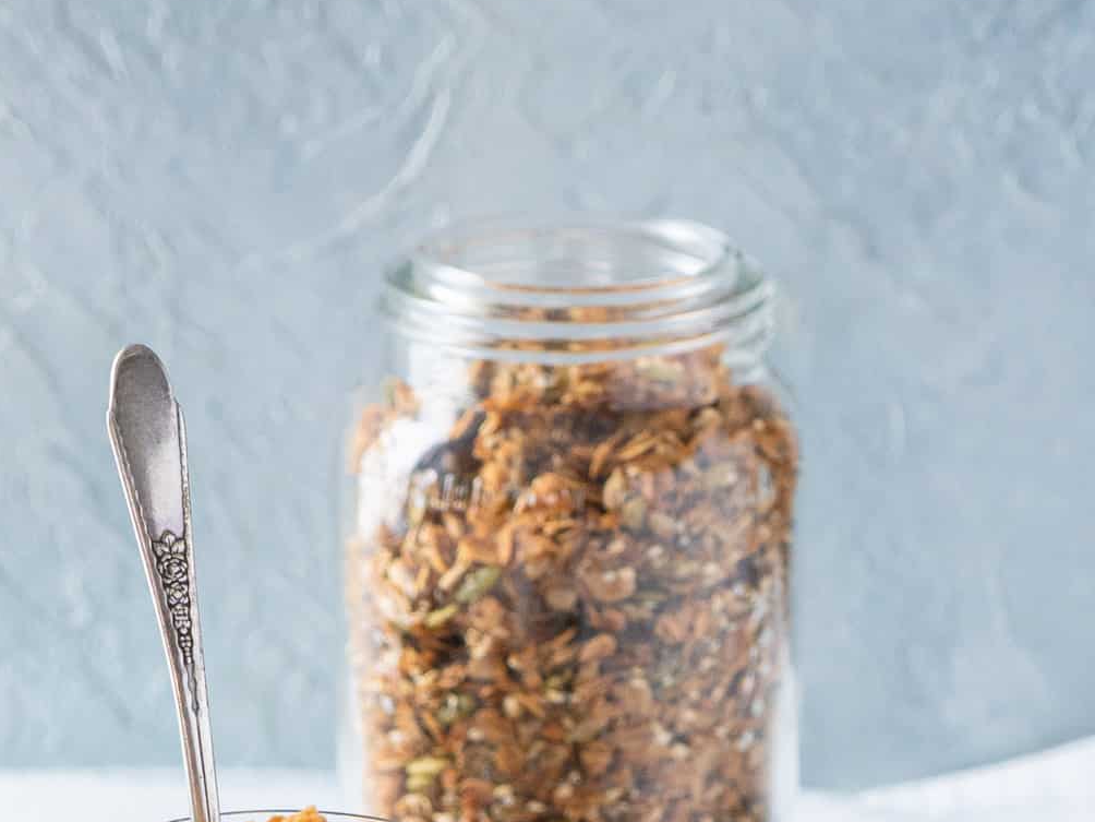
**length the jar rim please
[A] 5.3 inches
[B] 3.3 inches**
[B] 3.3 inches

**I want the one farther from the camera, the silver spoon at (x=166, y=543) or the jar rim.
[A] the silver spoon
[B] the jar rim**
[B] the jar rim

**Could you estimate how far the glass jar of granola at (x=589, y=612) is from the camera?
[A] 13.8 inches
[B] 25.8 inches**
[B] 25.8 inches

